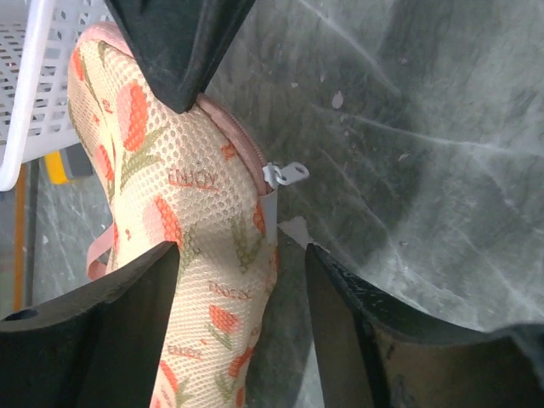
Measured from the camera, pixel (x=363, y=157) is 7.8 in away.
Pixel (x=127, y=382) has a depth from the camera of 3.5 in.
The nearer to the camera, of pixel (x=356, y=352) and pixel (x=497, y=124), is pixel (x=356, y=352).
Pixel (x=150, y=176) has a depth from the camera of 5.6 in.
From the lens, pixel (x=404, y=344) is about 2.0 in away.
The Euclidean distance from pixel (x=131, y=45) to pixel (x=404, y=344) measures 4.5 in.
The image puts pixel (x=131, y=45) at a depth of 4.5 in.
